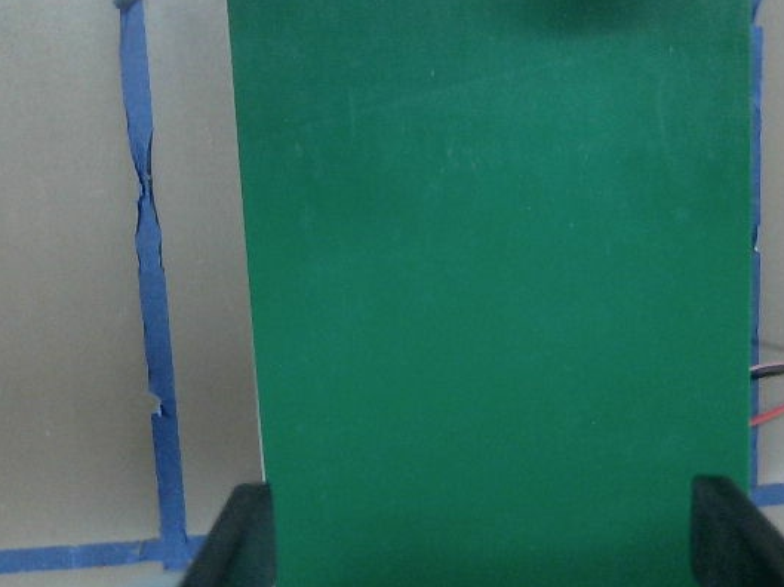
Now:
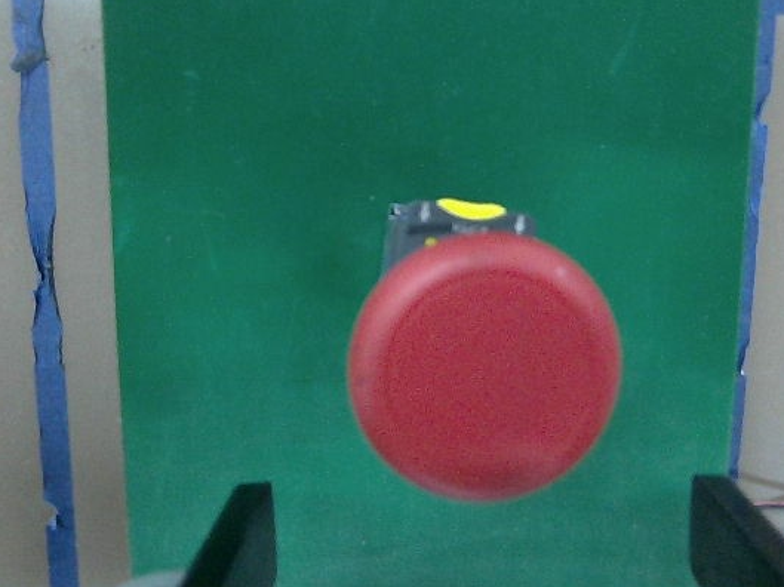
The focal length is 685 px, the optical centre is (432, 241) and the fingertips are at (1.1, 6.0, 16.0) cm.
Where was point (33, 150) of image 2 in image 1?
[132, 77]
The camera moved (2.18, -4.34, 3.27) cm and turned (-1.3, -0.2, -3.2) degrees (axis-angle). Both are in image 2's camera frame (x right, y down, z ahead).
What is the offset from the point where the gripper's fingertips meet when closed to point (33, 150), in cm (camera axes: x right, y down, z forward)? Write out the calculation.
Same point in image 1: (132, 77)
Lens distortion: small
Corrected for the turn = (132, 77) rotated by (1.3, 0.2, 3.2) degrees = (143, 44)
Shift in x = 143 - 33 = 110 px
Pixels from centre = 143 - 432 = -289 px
Depth = (focal length · move right - pixels from centre · move ahead) / shift = (685 · 2.18 - (-289) · 3.27) / 110 = (1493.3 - (-945.03)) / 110 = 2438.33 / 110 = 22.2 cm
Right of the camera = (x - centre x) · depth / focal length = (33 - 432) · 22.2 / 685 = -12.9 cm
Down from the camera = (y - centre y) · depth / focal length = (150 - 241) · 22.2 / 685 = -2.9 cm
Offset = (right, down, depth) - fingertips = (-12.9, -2.9, 22.2) - (1.1, 6.0, 16.0) = (-14.0, -8.9, 6.2) cm
Would the fingertips close on that exact spot? no
